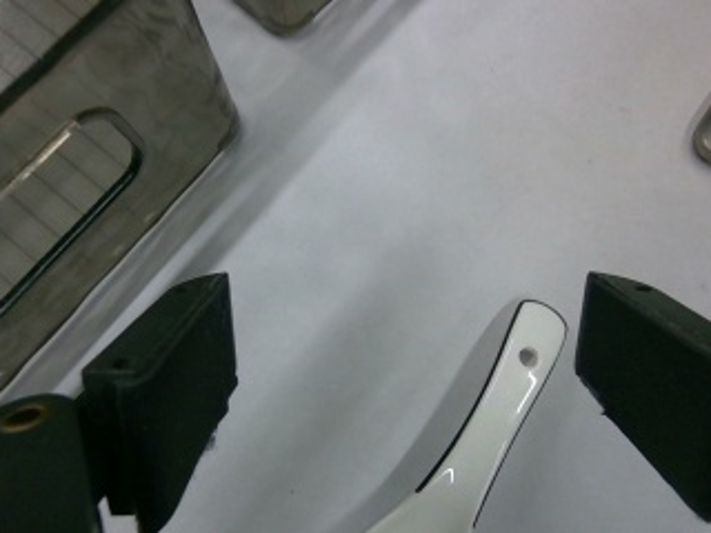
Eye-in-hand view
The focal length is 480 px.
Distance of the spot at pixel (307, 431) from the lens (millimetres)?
147
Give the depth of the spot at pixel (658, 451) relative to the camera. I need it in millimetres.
77
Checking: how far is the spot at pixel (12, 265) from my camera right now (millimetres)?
153
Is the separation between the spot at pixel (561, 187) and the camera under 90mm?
No
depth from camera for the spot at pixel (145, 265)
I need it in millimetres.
157
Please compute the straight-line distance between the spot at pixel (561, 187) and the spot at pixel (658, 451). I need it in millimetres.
105
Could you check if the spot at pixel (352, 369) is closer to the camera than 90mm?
No
